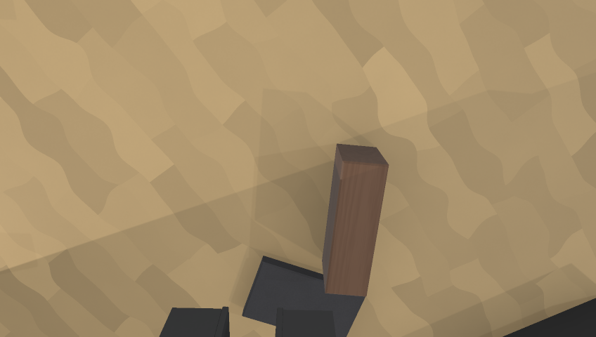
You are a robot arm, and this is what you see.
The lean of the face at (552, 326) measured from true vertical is 0 deg.
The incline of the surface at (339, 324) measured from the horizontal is 0 deg.
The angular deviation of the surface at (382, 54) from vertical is 90 deg.
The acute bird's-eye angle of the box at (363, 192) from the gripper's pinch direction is 86 deg.
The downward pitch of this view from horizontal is 72 deg.
